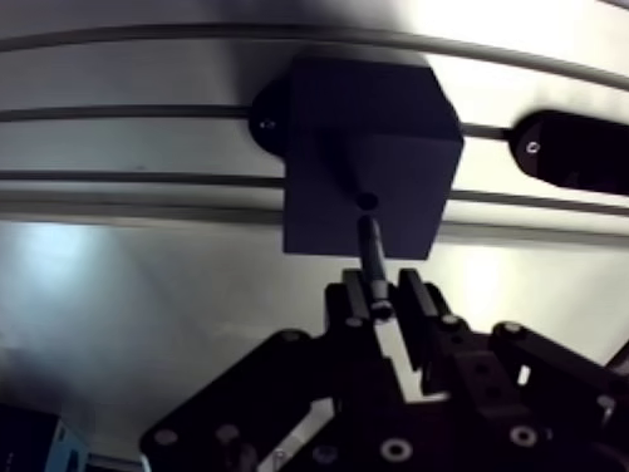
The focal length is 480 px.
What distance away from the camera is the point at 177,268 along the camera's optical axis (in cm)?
34.4

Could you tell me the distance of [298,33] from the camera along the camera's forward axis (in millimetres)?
232

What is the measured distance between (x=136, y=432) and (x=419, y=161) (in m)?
0.579

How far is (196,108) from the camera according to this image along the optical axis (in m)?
0.265

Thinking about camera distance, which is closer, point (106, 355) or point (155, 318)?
point (155, 318)

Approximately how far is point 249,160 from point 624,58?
0.236 meters

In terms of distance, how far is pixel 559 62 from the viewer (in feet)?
0.780

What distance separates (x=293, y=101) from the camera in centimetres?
20.5

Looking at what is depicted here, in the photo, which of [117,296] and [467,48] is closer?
[467,48]

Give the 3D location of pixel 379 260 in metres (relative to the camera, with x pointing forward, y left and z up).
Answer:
(0.186, -0.025, -0.009)

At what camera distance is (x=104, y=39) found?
228 millimetres

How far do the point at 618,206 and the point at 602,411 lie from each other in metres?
0.270

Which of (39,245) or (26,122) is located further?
(39,245)

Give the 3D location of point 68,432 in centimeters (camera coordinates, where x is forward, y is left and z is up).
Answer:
(59.9, 35.9, -29.0)

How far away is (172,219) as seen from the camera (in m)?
0.310

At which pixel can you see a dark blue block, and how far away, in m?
(368, 151), 0.197 m

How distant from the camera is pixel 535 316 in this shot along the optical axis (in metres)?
0.384

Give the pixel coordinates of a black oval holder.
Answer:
(581,151)

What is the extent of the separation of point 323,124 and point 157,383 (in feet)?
1.282
